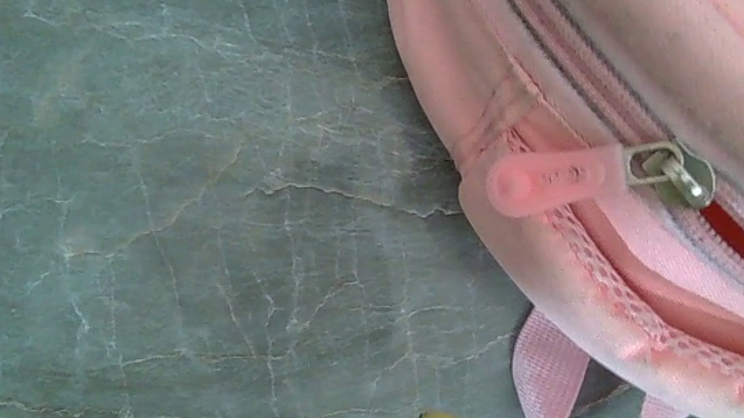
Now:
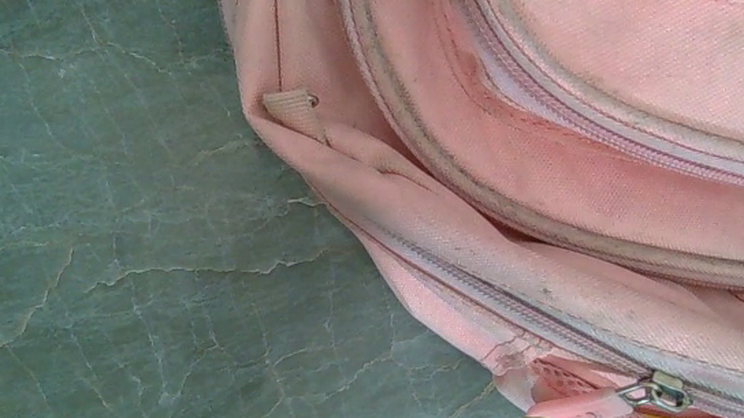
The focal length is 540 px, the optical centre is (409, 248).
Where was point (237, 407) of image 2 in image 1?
[361, 352]
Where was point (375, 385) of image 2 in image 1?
[504, 361]
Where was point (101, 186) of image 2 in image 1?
[283, 90]
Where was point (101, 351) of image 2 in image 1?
[243, 261]
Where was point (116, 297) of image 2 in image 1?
[271, 207]
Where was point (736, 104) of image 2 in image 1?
out of view
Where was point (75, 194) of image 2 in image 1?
[256, 93]
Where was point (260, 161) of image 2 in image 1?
hidden
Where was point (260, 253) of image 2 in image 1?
[421, 194]
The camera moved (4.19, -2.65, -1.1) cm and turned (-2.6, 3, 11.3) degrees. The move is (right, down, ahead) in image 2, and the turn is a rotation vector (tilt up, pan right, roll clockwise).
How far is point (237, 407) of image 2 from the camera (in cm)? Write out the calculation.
Same point in image 1: (361, 352)
Lens distortion: small
Corrected for the turn = (361, 352) rotated by (2.6, -3, -11.3) degrees = (352, 338)
Shift in x = 352 - 237 = 115 px
Pixels from centre = 352 - 409 = -57 px
Depth = (focal length × move right - pixels from centre × move ahead) / shift = (540 × 4.19 - (-57) × (-1.1)) / 115 = (2262.6 - 62.7) / 115 = 2199.9 / 115 = 19.1 cm
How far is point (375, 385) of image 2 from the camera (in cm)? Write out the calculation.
Same point in image 1: (504, 361)
Lens distortion: small
Corrected for the turn = (504, 361) rotated by (2.6, -3, -11.3) degrees = (492, 317)
Shift in x = 492 - 375 = 117 px
Pixels from centre = 492 - 409 = 83 px
Depth = (focal length × move right - pixels from centre × move ahead) / shift = (540 × 4.19 - 83 × (-1.1)) / 117 = (2262.6 - (-91.3)) / 117 = 2353.9 / 117 = 20.1 cm
